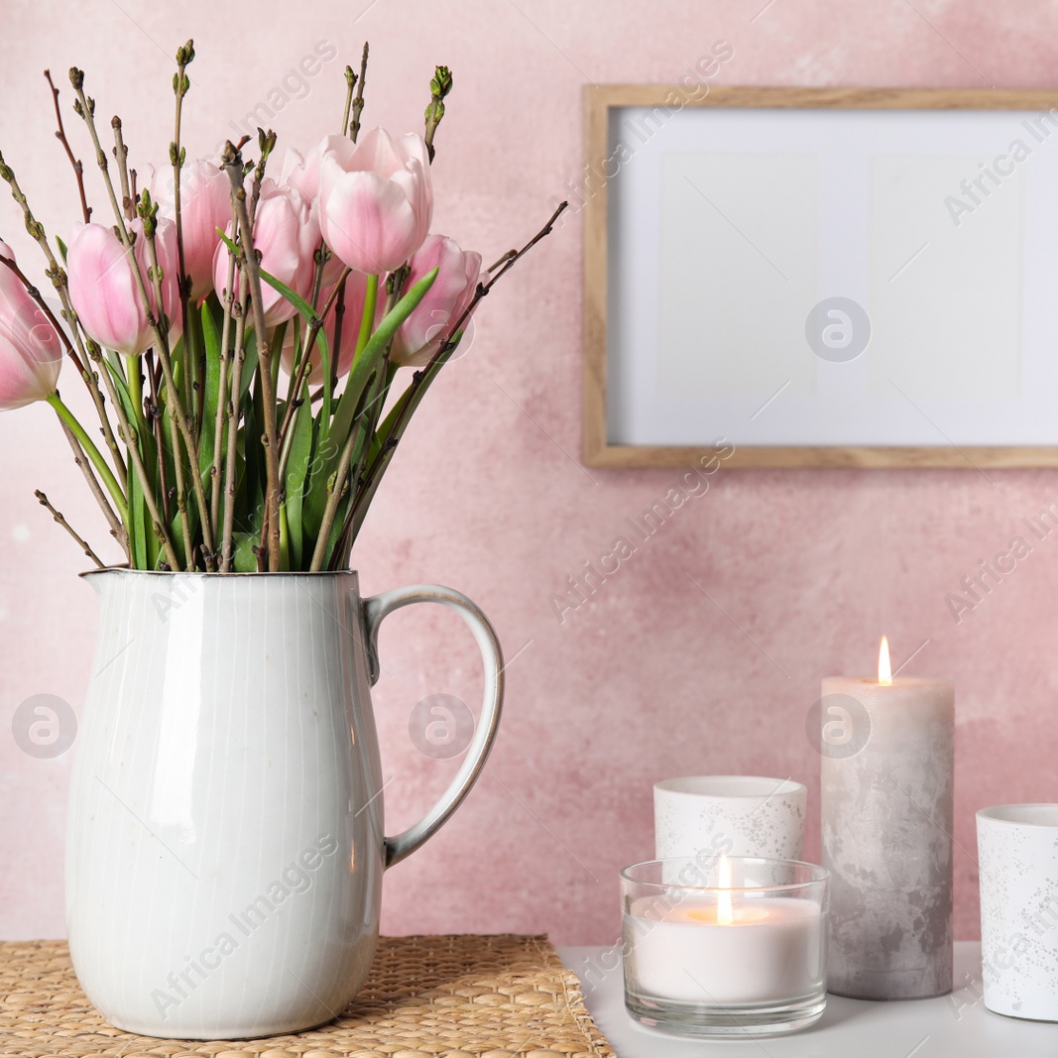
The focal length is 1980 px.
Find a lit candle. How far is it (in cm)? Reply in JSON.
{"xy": [888, 832], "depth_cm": 89.2}
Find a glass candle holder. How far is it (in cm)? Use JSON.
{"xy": [725, 946], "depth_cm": 82.3}
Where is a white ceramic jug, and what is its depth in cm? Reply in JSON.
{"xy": [238, 798], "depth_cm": 80.3}
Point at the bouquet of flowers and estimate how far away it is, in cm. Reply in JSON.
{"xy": [224, 332], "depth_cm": 82.5}
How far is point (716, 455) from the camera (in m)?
1.05
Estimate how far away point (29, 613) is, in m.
1.04
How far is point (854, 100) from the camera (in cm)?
105.1
